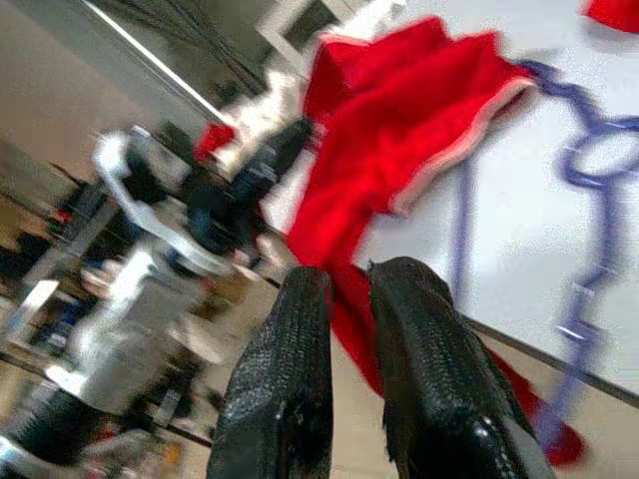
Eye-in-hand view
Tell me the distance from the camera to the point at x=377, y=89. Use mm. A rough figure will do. Maybe 348 millimeters.
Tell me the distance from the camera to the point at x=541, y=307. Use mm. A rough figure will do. Maybe 177 millimeters.
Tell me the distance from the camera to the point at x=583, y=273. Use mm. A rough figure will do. Maybe 169 millimeters.
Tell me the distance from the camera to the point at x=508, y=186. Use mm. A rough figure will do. Maybe 241 millimeters.
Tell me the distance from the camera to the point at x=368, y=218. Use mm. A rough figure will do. Maybe 347 millimeters.
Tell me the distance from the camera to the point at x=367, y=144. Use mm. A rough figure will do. Maybe 367 millimeters.
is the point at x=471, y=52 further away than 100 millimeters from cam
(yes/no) yes
